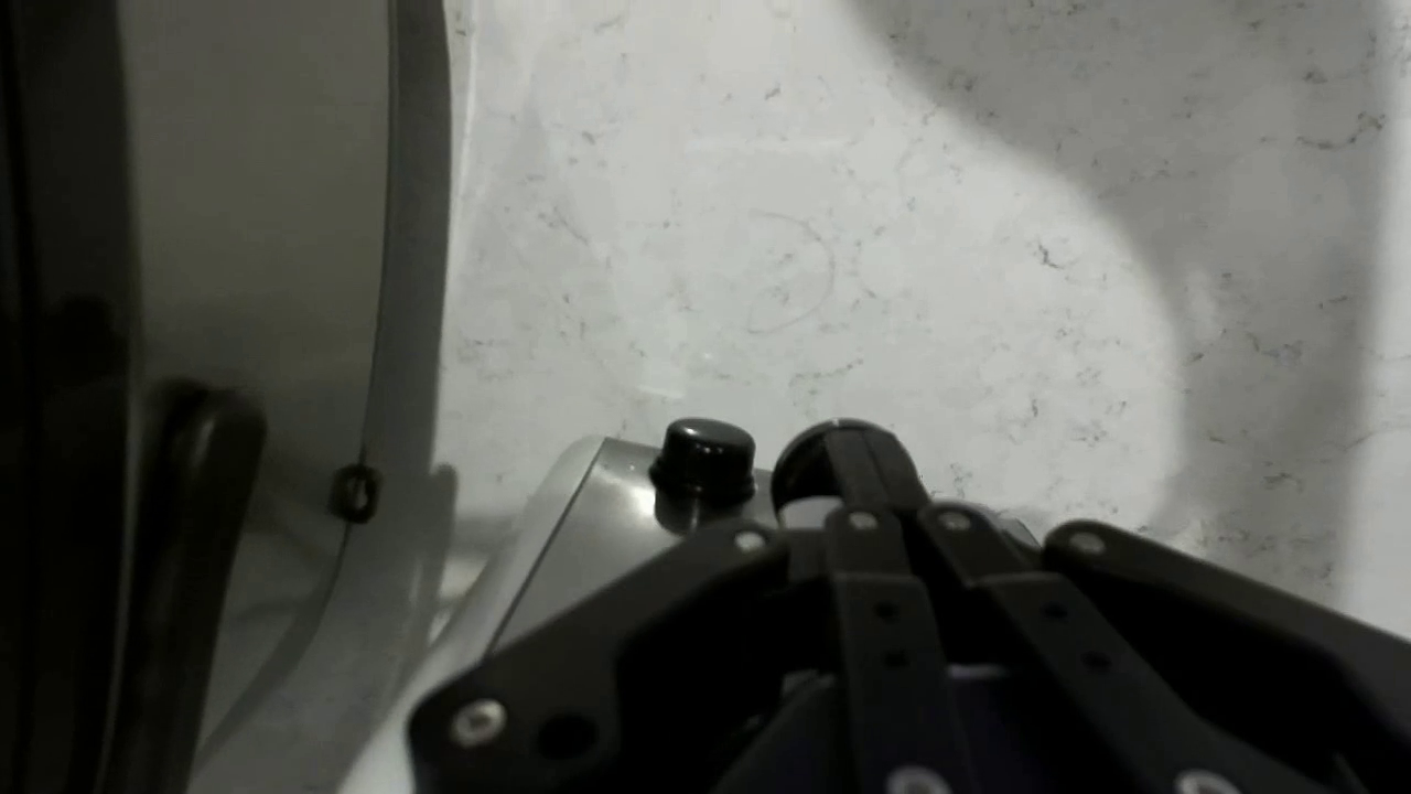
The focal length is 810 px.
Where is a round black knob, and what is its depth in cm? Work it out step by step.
Location: (702, 467)
Edge pixels: (660, 452), (752, 468)
Apparent span = √((752 − 660)² + (468 − 452)²) = 93 px
Physical span ≈ 2.5 cm
Distance = focal length × physical span / apparent span = 810 × 2.5 / 93 = 21.8 cm
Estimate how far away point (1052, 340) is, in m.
0.259
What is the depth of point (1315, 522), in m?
0.271
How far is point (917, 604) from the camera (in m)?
0.099
